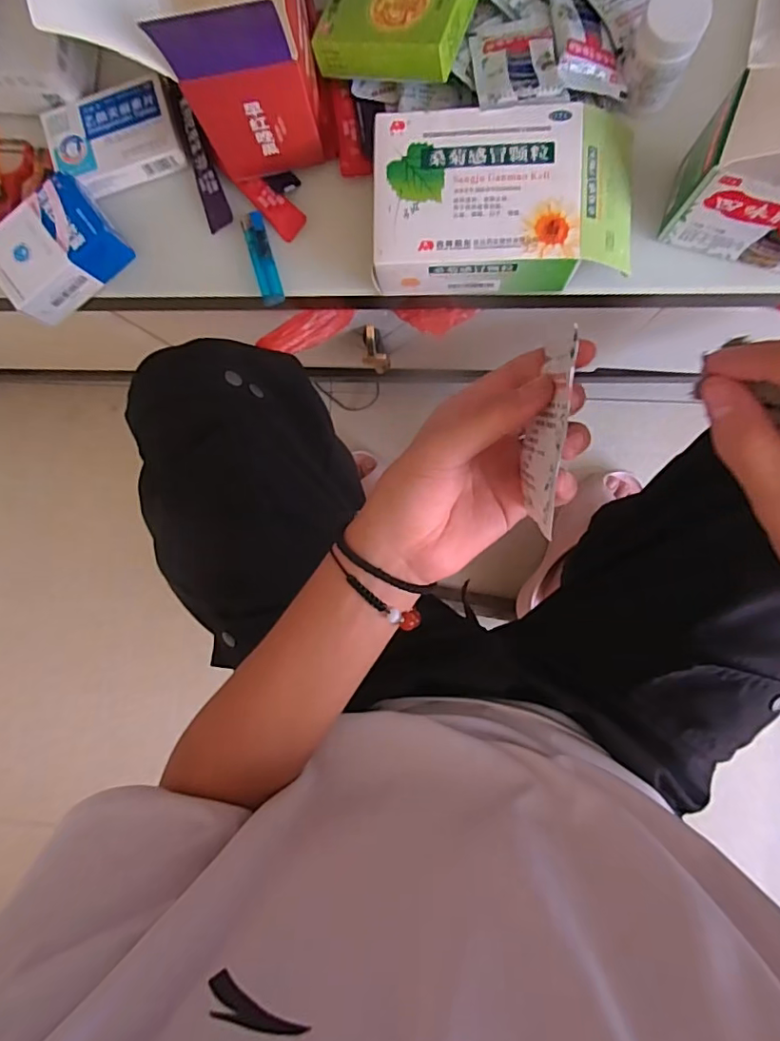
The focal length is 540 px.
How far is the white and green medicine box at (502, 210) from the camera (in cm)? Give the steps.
Opposite edges: (373, 199), (631, 199)
Actual size: about 19.8 cm
Size in the image = 631 - 373 = 258 px
Distance from the camera = focal length * actual size / size in the image = 540 * 19.8 / 258 = 41.4 cm
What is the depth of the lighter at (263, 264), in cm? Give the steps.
Opposite edges: (249, 213), (275, 306)
Actual size: about 8.4 cm
Size in the image = sqrt((275 - 249)^2 + (306 - 213)^2) = 97 px
Distance from the camera = focal length * actual size / size in the image = 540 * 8.4 / 97 = 46.8 cm
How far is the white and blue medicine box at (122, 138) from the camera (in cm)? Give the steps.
Opposite edges: (52, 163), (172, 121)
Actual size: about 11.0 cm
Size in the image = sqrt((172 - 52)^2 + (163 - 121)^2) = 127 px
Distance from the camera = focal length * actual size / size in the image = 540 * 11.0 / 127 = 46.8 cm
